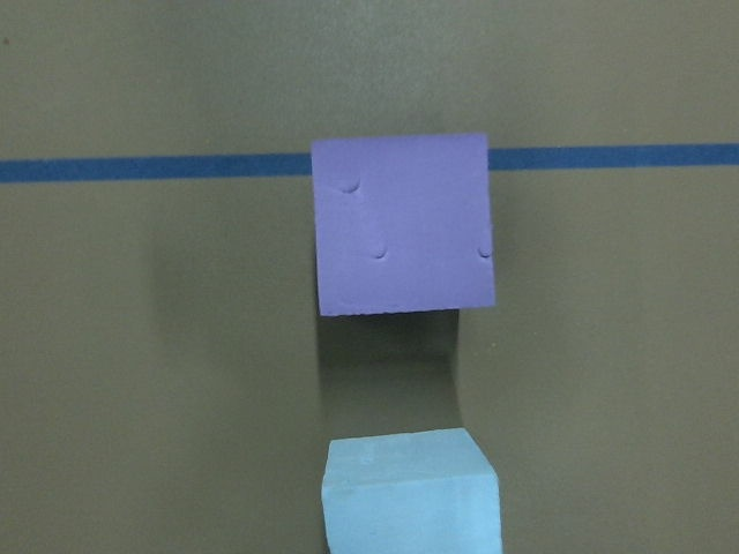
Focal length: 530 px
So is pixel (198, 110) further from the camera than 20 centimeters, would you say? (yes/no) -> Yes
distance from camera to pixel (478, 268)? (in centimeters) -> Approx. 18.3 centimeters
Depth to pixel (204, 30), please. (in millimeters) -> Approx. 239 millimeters
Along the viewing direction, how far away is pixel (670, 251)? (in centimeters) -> Approx. 24.7 centimeters
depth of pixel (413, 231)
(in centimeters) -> Approx. 18.3 centimeters
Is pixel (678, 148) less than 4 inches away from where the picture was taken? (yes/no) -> No
